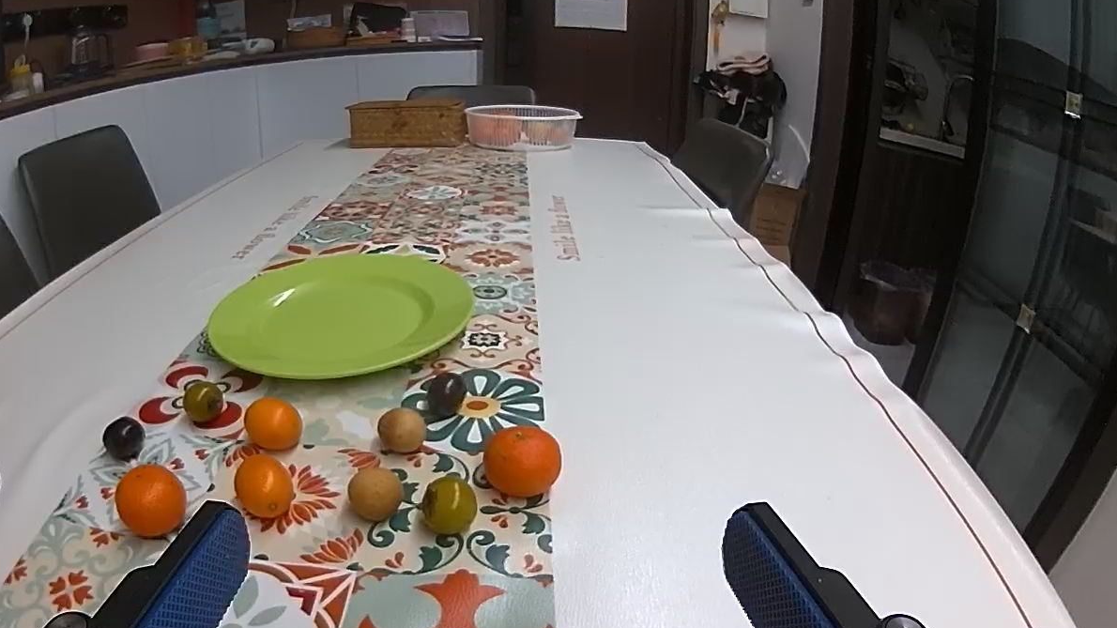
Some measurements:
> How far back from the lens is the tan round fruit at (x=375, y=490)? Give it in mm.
About 279 millimetres
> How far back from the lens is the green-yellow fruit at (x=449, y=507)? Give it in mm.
About 269 millimetres
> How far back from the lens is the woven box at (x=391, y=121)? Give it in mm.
About 1239 millimetres
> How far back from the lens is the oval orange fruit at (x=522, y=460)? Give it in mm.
About 291 millimetres
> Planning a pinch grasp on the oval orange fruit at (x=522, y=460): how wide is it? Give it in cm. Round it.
About 4 centimetres
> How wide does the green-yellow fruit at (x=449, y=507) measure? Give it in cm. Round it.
About 3 centimetres
